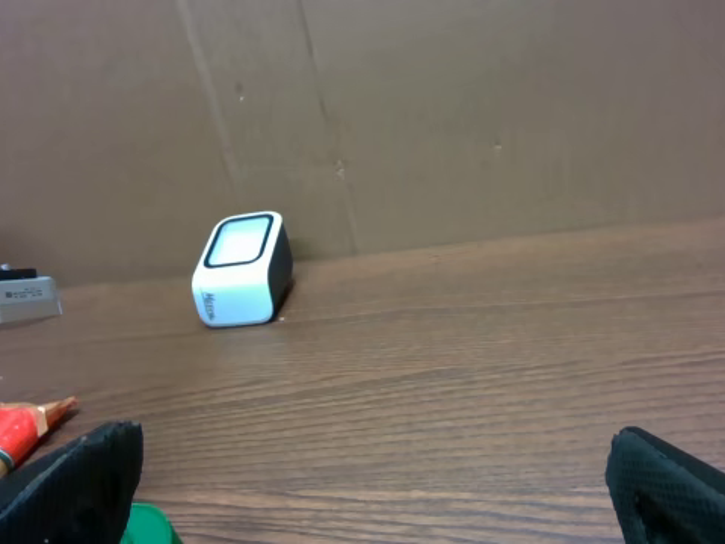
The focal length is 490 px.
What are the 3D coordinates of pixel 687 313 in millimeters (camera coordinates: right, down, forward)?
(272, 35, 399)

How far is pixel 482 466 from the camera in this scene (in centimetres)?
30.8

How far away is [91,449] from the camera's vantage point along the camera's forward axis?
82mm

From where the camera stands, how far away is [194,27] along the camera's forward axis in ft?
1.851

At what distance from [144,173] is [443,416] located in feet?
1.738

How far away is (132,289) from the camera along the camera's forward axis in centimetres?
71.0

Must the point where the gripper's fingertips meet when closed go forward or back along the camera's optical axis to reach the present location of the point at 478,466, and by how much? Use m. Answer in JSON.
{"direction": "forward", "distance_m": 0.213}

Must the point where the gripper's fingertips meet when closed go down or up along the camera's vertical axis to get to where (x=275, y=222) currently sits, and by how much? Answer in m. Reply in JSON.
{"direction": "up", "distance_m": 0.091}

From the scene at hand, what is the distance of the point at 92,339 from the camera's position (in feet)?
1.939

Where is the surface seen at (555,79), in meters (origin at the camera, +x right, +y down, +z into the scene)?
(0.206, -0.206, 0.515)

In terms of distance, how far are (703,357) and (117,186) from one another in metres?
0.705

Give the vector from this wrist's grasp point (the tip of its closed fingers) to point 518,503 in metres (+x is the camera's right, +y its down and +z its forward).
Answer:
(0.088, 0.099, 0.184)

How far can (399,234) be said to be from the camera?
636 mm

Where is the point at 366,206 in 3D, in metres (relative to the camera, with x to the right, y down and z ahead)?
(0.006, -0.084, 0.626)

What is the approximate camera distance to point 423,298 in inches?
20.24

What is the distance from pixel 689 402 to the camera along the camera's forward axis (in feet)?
1.038

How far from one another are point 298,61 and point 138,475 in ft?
1.771

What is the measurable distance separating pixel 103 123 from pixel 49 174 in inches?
5.24

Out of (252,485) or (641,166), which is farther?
(641,166)

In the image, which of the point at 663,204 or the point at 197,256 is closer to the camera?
the point at 663,204

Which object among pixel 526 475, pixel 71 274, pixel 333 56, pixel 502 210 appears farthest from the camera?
pixel 71 274

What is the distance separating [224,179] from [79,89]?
0.696 ft

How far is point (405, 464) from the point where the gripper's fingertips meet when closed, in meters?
0.247

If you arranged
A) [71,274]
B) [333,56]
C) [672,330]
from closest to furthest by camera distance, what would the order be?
[672,330] < [333,56] < [71,274]

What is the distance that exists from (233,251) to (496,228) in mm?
316

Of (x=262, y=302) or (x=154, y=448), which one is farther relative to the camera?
(x=262, y=302)

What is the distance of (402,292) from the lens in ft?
1.763
